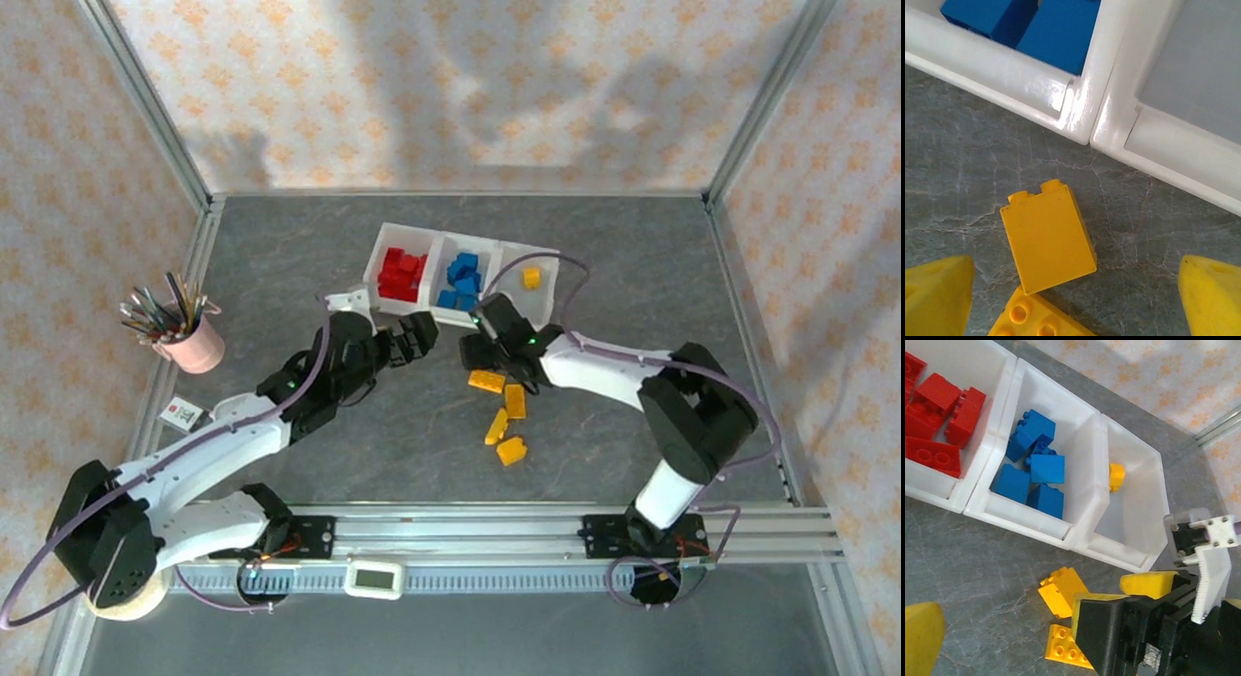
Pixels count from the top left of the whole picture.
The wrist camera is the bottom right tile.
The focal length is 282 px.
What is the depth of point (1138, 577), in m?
0.290
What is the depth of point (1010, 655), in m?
0.254
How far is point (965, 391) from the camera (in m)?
0.306
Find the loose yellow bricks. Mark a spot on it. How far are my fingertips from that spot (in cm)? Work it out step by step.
Where the fingertips would meet: pixel (1079, 615), depth ≈ 9.4 cm
Loose yellow bricks: pixel (1060, 591), depth ≈ 27.6 cm
Ahead = object depth − fingertip depth = 27.6 − 9.4 = 18.2 cm
Right of the fingertips ≈ -1.6 cm
Down from the fingertips ≈ 4.4 cm
Total distance = √(ahead² + right² + down²) = √(18.2² + (-1.6)² + 4.4²) = 18.8 cm
